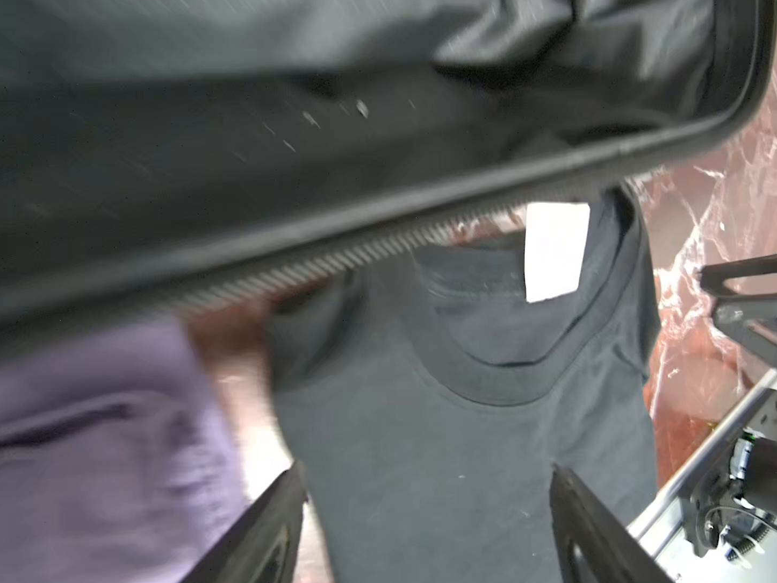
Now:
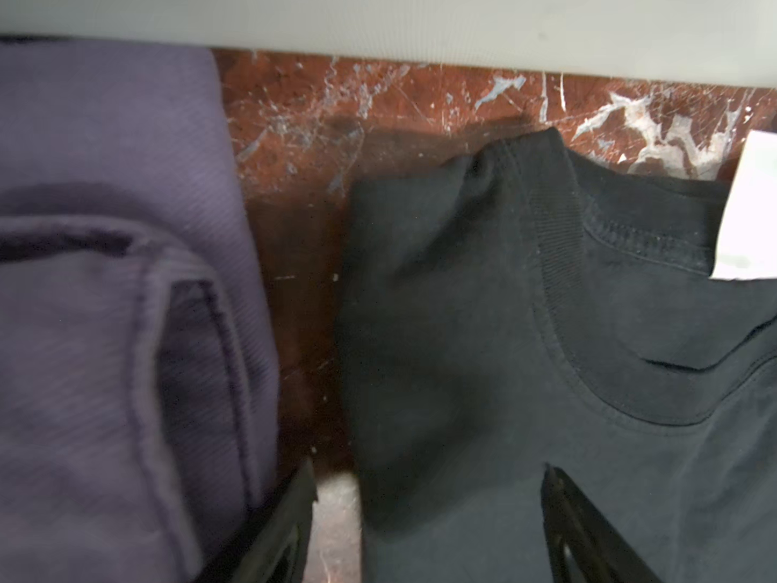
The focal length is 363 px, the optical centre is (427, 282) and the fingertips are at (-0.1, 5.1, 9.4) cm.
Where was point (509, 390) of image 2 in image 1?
[402, 413]
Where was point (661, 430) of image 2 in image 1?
[517, 408]
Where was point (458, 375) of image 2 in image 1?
[365, 415]
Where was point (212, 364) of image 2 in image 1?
[191, 465]
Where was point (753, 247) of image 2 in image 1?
[546, 278]
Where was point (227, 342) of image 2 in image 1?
[198, 447]
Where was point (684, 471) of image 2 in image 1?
[544, 430]
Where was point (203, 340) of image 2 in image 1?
[183, 452]
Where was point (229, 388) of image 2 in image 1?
[205, 477]
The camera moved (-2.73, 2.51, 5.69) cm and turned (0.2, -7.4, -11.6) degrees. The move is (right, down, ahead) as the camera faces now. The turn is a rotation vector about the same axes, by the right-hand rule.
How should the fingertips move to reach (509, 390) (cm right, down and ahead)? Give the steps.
Same point in image 1: (402, 413)
Lens distortion: small
With the camera's turn undone = (402, 413) rotated by (-0.2, 7.4, 11.6) degrees = (423, 411)
Disparity in x = 423 − 509 = -86 px
Pixels from centre = 423 − 427 = -4 px
Depth = (focal length × move right − pixels from centre × move ahead) ÷ disparity = (363 × (-2.73) − (-4) × 5.69) ÷ (-86) = (-990.99 − (-22.76)) ÷ (-86) = -968.23 ÷ (-86) = 11.3 cm
Right of the camera ≈ 2.5 cm
Down from the camera ≈ 3.1 cm
From the fingertips = (right, down, depth) − fingertips = (2.5, 3.1, 11.3) − (-0.1, 5.1, 9.4) = (2.6, -2.0, 1.9) cm
If I closed now, would that point be between the fingertips? no
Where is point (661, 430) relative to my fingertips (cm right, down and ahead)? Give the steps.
Same point in image 1: (517, 408)
Lens distortion: small
With the camera's turn undone = (517, 408) rotated by (-0.2, 7.4, 11.6) degrees = (540, 435)
Disparity in x = 540 − 661 = -121 px
Pixels from centre = 540 − 427 = 113 px
Depth = (focal length × move right − pixels from centre × move ahead) ÷ disparity = (363 × (-2.73) − 113 × 5.69) ÷ (-121) = (-990.99 − 642.97) ÷ (-121) = -1633.96 ÷ (-121) = 13.5 cm
Right of the camera ≈ 8.7 cm
Down from the camera ≈ 5.1 cm
From the fingertips = (right, down, depth) − fingertips = (8.7, 5.1, 13.5) − (-0.1, 5.1, 9.4) = (8.8, 0.0, 4.1) cm
If I closed now, would that point be between the fingertips? no
